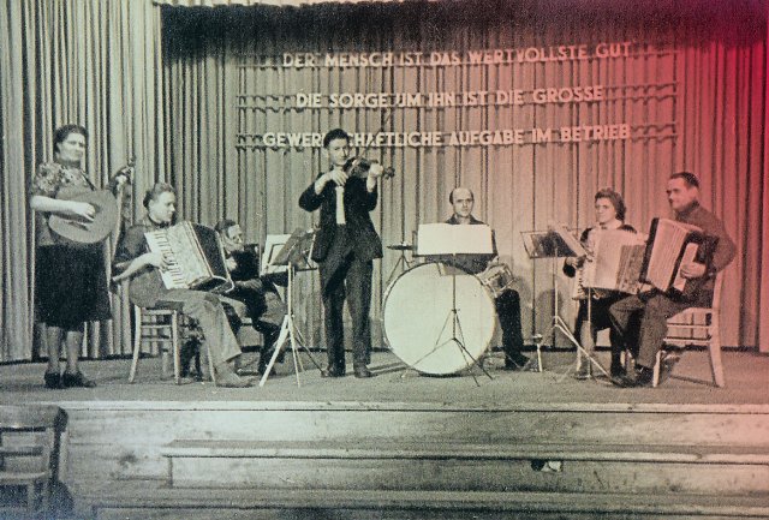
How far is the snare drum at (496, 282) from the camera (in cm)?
668.8
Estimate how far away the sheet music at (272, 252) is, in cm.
621.5
